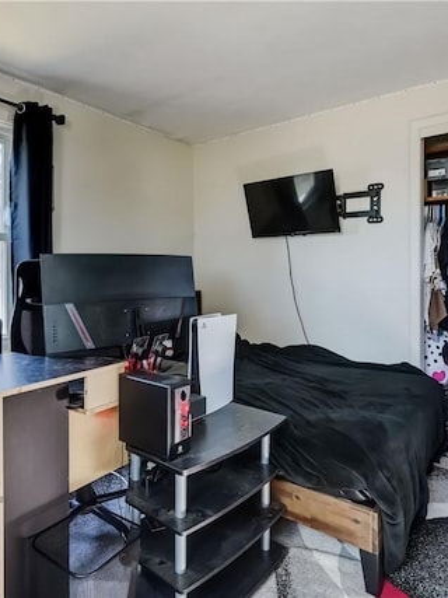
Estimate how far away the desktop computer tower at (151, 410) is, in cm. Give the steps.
Edge pixels: (155, 372), (155, 457)
True span ≈ 27.8 cm
Span in pixels = 457 − 372 = 85 px
Focal length ≈ 430 px
Depth = focal length × true span ÷ span in pixels = 430 × 27.8 ÷ 85 = 140.6 cm
